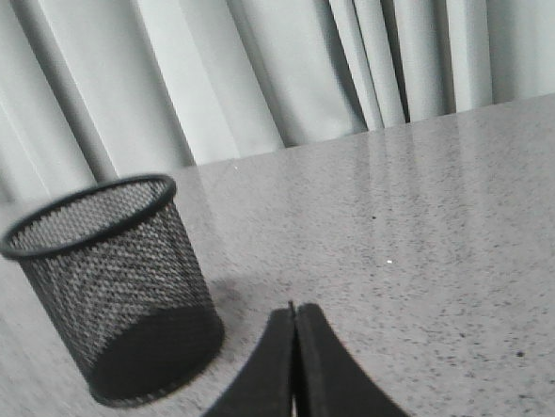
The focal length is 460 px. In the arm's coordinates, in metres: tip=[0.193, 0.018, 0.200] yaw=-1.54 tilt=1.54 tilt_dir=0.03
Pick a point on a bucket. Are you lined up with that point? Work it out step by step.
Bucket: pixel (111, 283)
Going straight down, the gripper lands: below the image
Offset right in the image ≈ -0.094 m
Offset up in the image ≈ 0.096 m
Image right, in the arm's axes = (cos(yaw), sin(yaw)) = (cos(-1.54), sin(-1.54)) = (0.031, -1.000)
Image up, in the arm's axes = (-sin(yaw), cos(yaw)) = (1.000, 0.031)
Move = offset right × image right + offset up × image up = -0.094 × (0.031, -1.000) + 0.096 × (1.000, 0.031) = (0.093, 0.097) m
Goal = tip + move = (0.193, 0.018) + (0.093, 0.097) = (0.286, 0.115) m
Length of the move = √(0.093² + 0.097²) = 0.134 m
Lined up (within 0.02 m)? 0.134 ≥ 0.02, so no
